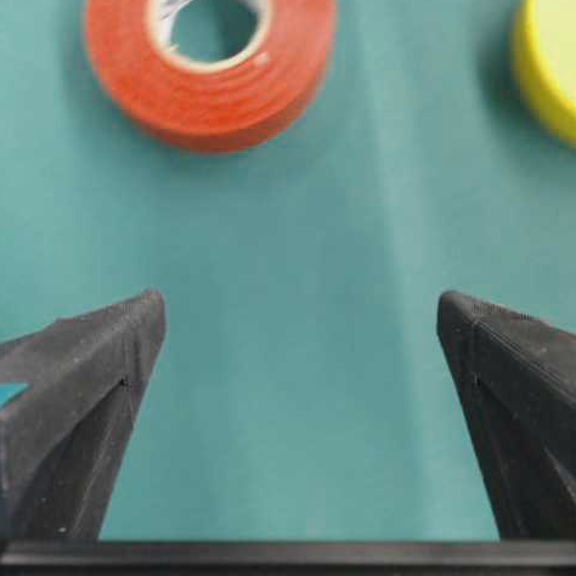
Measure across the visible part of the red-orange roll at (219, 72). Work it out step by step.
True size ≈ 6.7 cm
Edges: (96, 72), (323, 72)
Size in the image = 323 - 96 = 227 px
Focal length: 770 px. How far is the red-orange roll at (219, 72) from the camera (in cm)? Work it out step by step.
Depth = focal length * true size / size in the image = 770 * 6.7 / 227 = 22.7 cm
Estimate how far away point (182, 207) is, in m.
0.241
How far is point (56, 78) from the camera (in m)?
0.247
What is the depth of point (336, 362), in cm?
23.4
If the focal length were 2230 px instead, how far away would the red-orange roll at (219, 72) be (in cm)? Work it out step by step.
Depth = focal length * true size / size in the image = 2230 * 6.7 / 227 = 65.8 cm
